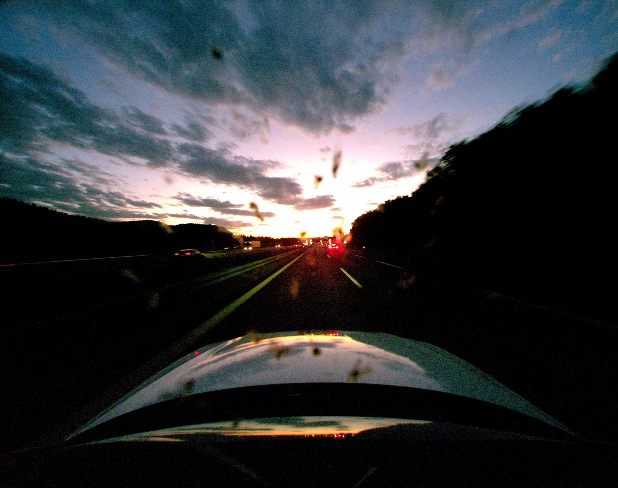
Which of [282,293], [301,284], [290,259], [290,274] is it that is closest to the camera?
[282,293]

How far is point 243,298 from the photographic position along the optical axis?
6.56m

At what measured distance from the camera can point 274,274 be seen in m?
11.9

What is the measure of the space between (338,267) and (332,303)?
9067 mm

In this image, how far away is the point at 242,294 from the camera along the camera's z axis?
7.21 metres

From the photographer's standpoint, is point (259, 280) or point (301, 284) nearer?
point (301, 284)

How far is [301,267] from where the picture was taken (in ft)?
49.8

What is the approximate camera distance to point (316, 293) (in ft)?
23.6

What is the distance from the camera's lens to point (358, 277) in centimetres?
1048

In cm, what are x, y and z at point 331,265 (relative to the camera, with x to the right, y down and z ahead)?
(131, 161, 1639)

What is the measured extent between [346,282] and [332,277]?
1.62 meters

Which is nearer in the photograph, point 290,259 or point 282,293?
point 282,293

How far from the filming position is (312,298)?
6.40 m

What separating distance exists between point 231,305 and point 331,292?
3.01 metres

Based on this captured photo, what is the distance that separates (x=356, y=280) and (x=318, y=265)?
7247mm

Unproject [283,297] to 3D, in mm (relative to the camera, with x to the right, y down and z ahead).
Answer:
(-859, 1548, 6630)

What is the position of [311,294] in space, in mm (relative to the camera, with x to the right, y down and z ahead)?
(-64, 1541, 6983)

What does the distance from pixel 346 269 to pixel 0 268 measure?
2315 cm

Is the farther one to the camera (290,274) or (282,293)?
(290,274)

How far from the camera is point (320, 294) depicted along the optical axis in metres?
7.01

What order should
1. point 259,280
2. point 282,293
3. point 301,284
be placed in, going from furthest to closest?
point 259,280 > point 301,284 > point 282,293

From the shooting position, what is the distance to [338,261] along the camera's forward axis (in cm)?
1965

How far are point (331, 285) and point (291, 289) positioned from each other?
1.58 metres
